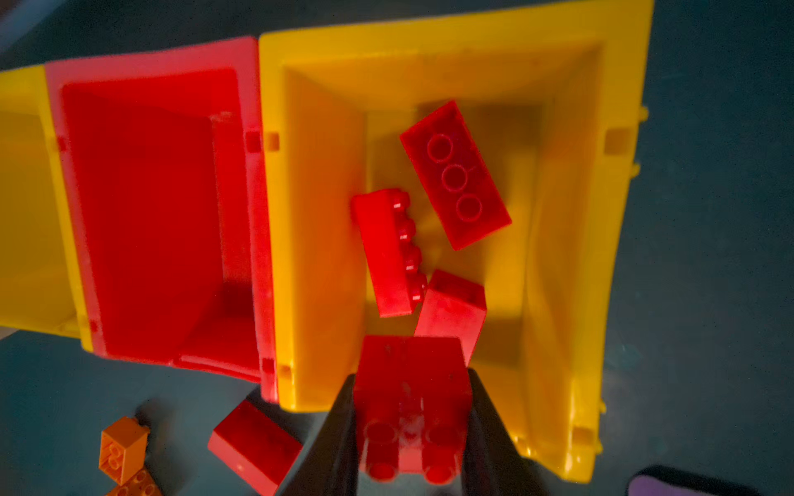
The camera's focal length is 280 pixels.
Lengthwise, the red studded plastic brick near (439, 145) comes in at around 6.2 cm.
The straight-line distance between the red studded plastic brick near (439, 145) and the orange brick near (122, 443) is 38.3 cm.
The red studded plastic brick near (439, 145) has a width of 3.1 cm.
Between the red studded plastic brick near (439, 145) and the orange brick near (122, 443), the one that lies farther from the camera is the orange brick.
